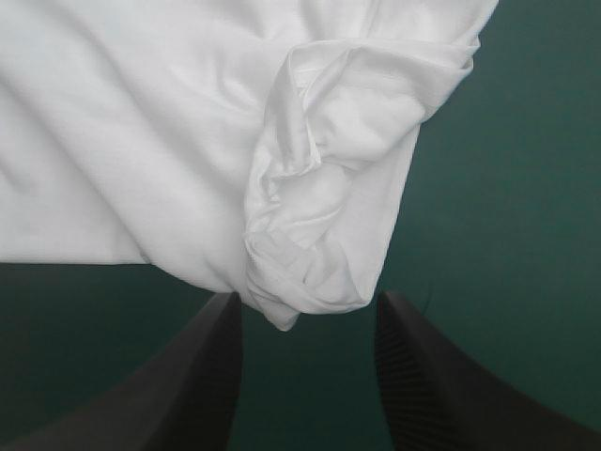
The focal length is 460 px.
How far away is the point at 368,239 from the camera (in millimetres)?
257

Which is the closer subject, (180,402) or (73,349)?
(180,402)

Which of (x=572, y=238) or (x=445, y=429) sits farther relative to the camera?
(x=572, y=238)

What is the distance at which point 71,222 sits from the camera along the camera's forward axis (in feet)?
0.872

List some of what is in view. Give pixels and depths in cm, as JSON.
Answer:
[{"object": "bunched sleeve", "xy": [310, 235], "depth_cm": 24.9}]

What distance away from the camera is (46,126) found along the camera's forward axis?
0.262 m

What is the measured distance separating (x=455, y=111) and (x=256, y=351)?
175mm

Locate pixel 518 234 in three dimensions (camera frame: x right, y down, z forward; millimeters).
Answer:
(119, 17, 255)

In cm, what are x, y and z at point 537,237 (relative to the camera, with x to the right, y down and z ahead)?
(12.9, 1.8, 25.4)

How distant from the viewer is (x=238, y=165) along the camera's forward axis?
25.5 cm

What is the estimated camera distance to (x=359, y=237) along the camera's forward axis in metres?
0.256

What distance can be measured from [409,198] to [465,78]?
7.1 cm

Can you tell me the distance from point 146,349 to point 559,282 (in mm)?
235

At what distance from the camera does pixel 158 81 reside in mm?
258

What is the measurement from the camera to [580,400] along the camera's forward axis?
0.844 ft

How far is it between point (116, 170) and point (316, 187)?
11.2 cm

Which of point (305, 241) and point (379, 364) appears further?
point (305, 241)

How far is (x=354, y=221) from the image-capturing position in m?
0.257
